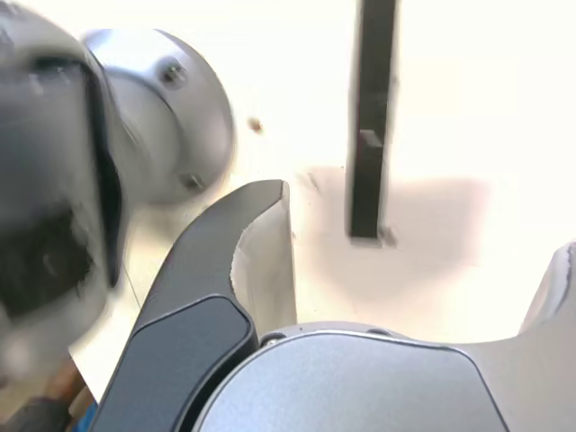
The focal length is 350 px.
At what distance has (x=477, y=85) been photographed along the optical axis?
0.162m

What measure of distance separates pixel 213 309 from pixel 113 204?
89mm

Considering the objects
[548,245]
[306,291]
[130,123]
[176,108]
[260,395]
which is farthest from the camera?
[306,291]

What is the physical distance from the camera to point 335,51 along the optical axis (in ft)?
0.546

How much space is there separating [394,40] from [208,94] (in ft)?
0.306

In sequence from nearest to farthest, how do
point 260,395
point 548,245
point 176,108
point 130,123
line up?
point 260,395
point 130,123
point 176,108
point 548,245

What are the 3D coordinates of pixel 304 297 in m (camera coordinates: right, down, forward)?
(0.014, 0.059, 0.256)

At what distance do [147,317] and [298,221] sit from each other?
155 mm

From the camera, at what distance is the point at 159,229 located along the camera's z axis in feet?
0.814

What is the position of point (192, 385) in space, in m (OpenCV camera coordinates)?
(-0.016, 0.029, 0.059)

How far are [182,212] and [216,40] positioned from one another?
0.111 metres

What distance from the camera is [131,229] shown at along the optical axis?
254mm

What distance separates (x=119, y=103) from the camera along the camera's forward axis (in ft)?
0.512

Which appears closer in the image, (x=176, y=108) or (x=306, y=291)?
(x=176, y=108)

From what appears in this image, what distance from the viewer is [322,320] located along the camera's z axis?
0.265 m

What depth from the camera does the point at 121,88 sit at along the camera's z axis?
16.3 centimetres

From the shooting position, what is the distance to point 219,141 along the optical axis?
193 mm

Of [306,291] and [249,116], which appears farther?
[306,291]

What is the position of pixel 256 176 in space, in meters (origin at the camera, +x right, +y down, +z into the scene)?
(-0.017, -0.024, 0.211)

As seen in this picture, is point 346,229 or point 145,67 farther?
point 346,229

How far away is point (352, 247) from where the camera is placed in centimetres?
22.4

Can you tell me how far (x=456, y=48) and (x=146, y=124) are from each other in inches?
5.71

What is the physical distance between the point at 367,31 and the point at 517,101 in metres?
0.077
